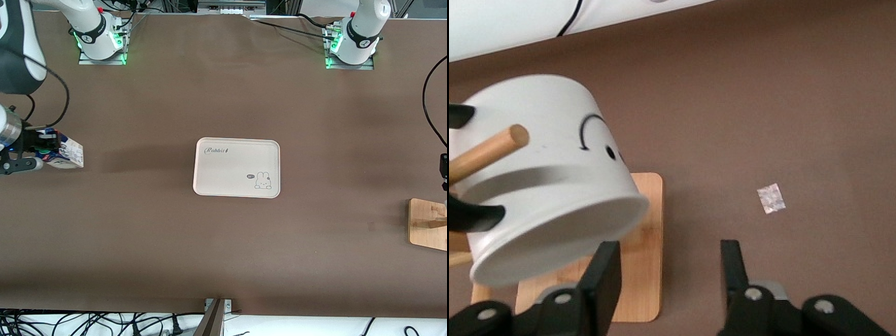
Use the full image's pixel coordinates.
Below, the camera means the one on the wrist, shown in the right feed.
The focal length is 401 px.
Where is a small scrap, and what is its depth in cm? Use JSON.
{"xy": [771, 198], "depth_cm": 45.7}
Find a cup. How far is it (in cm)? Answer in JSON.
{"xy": [548, 169], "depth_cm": 19.6}
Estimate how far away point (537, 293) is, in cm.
43.3
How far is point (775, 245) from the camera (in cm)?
43.8
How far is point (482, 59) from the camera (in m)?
0.568
